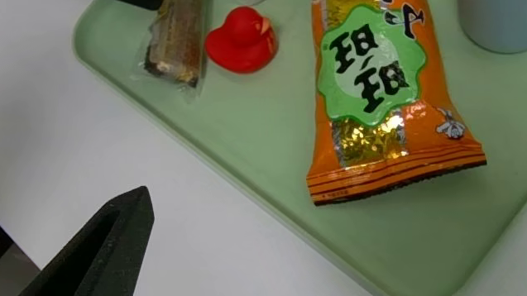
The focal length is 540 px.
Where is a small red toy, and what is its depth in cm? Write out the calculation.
Position in the image: (241, 42)
Opposite edges: (221, 66), (266, 19)
Size in pixels = sqrt((266 - 221)^2 + (66 - 19)^2) = 65 px
Real size ≈ 4.7 cm
Distance from the camera = focal length * real size / size in pixels = 540 * 4.7 / 65 = 39.0 cm
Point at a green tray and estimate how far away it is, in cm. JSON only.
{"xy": [407, 238], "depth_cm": 33.3}
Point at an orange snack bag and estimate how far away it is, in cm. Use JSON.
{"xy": [395, 141], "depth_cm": 32.0}
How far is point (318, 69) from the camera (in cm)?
34.0
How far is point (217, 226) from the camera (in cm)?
37.4
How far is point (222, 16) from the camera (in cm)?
42.2
